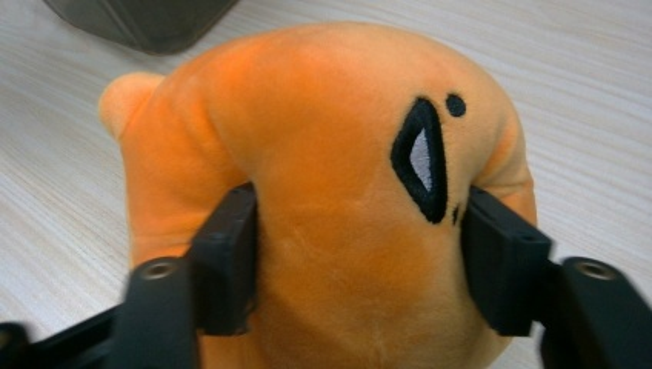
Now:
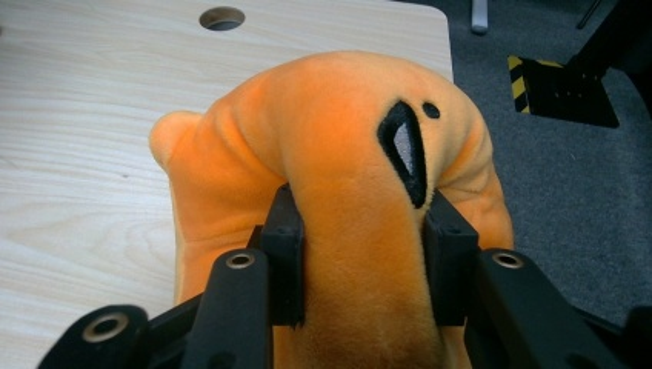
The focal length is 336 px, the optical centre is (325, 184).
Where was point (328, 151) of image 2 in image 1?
moved
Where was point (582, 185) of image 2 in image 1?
out of view
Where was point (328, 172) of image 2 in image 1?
moved
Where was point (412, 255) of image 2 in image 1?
moved
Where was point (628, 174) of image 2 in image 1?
out of view
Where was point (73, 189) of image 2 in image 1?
hidden
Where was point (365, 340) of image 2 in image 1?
moved
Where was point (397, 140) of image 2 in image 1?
moved
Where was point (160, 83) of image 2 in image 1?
[492, 21]
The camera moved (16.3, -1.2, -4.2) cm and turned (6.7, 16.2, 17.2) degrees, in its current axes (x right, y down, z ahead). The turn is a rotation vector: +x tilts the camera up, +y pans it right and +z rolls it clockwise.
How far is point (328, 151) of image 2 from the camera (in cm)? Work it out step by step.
In image 1: it moved, so can't triangulate
Depth ≈ 7.7 cm
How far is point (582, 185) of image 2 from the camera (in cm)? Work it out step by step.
In image 1: out of view, so can't triangulate
Depth ≈ 104.0 cm
